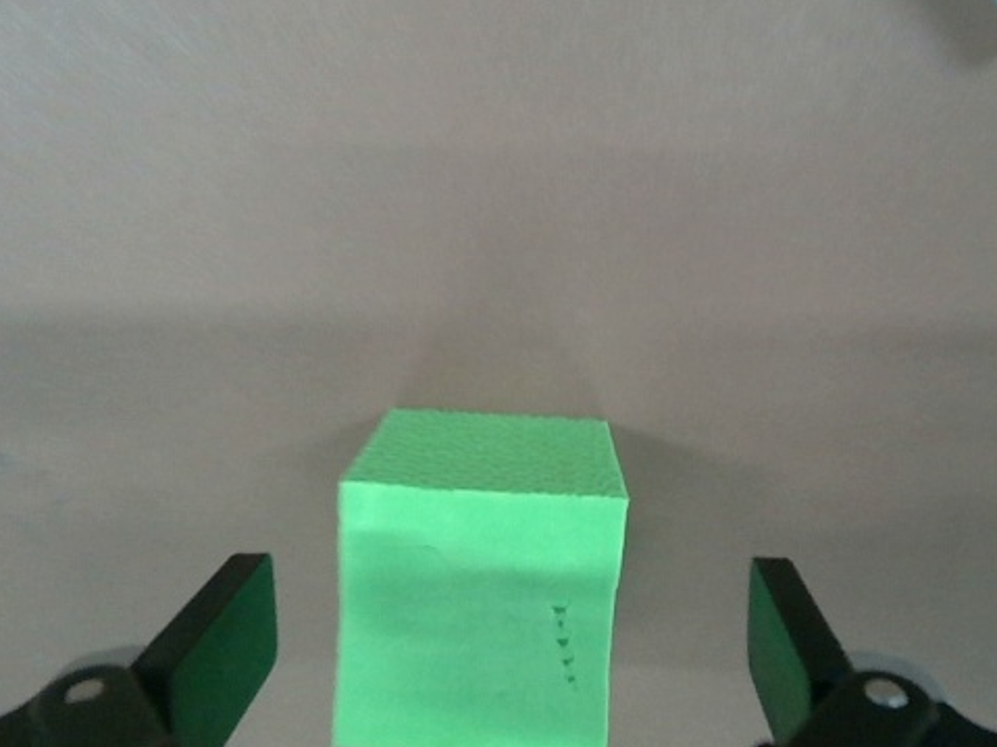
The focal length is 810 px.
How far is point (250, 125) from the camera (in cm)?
21.3
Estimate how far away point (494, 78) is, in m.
0.212
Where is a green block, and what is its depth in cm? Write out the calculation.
Location: (479, 519)
Edges: (339, 577), (615, 592)
Span in the image = √((615 - 339)² + (592 - 577)²) = 276 px
Actual span ≈ 5.8 cm
Distance from the camera = focal length · actual span / span in the image = 810 · 5.8 / 276 = 17.0 cm
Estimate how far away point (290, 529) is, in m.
0.227
